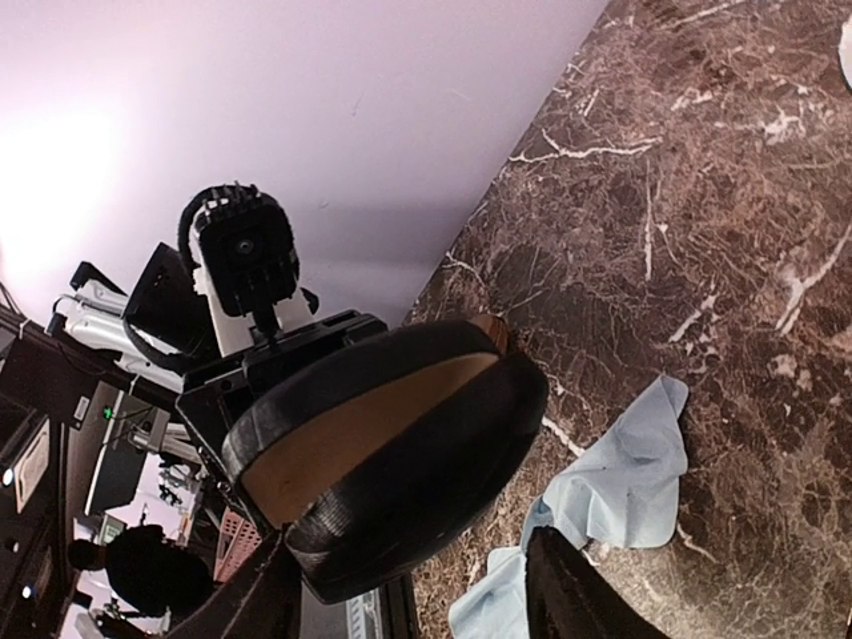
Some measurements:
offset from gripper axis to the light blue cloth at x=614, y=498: Right by 10.6 cm and down by 9.1 cm
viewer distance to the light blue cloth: 21.5 cm
